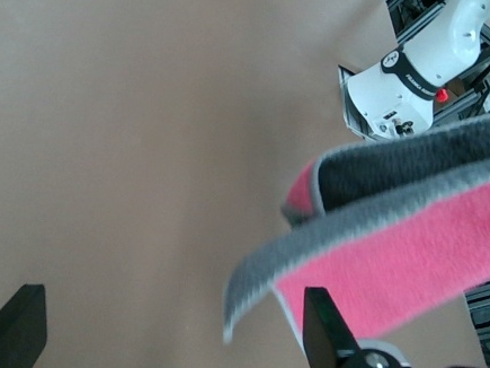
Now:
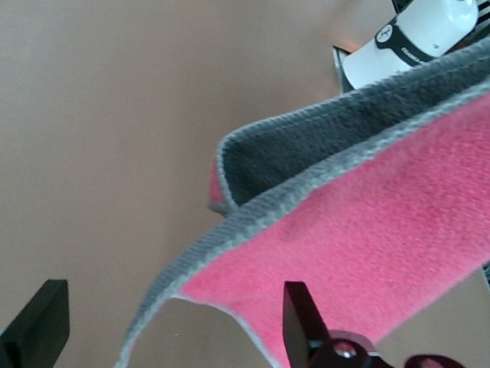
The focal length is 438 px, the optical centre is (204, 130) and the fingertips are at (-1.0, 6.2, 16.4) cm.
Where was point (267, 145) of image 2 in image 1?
[358, 162]
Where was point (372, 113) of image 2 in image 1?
[461, 143]
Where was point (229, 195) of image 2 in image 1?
[321, 205]
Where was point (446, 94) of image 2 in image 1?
out of view
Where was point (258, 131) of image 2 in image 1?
[354, 151]
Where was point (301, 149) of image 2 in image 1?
[389, 169]
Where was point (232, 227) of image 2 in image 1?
[332, 232]
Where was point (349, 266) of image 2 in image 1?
[408, 277]
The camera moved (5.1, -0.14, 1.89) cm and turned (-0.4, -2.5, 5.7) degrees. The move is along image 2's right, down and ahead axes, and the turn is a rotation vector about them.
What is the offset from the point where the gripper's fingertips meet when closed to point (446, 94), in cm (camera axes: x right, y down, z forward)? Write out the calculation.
Same point in image 1: out of view, so can't triangulate
Depth ~ 15.8 cm
Right of the camera = (x - centre x) * depth / focal length = (446 - 204) * 15.8 / 438 = 8.7 cm
Down from the camera = (y - centre y) * depth / focal length = (94 - 130) * 15.8 / 438 = -1.3 cm
From the fingertips = (right, down, depth) - fingertips = (8.7, -1.3, 15.8) - (-1.0, 6.2, 16.4) = (9.7, -7.5, -0.6) cm
Would closing now pinch that exact spot? no
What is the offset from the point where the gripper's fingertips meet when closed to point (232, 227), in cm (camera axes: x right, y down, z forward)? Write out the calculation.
Same point in image 1: (332, 232)
Lens distortion: small
With the camera's turn undone = (332, 232) rotated by (0.4, 2.5, -5.7) degrees = (362, 216)
Disparity in x = 362 - 232 = 130 px
Pixels from centre = 362 - 204 = 158 px
Depth = (focal length * move right - pixels from centre * move ahead) / disparity = (438 * 5.1 - 158 * 1.89) / 130 = (2233.8 - 298.62) / 130 = 1935.18 / 130 = 14.9 cm
Right of the camera = (x - centre x) * depth / focal length = (232 - 204) * 14.9 / 438 = 1.0 cm
Down from the camera = (y - centre y) * depth / focal length = (227 - 130) * 14.9 / 438 = 3.3 cm
From the fingertips = (right, down, depth) - fingertips = (1.0, 3.3, 14.9) - (-1.0, 6.2, 16.4) = (2.0, -2.9, -1.5) cm
Would closing now pinch that exact spot? no
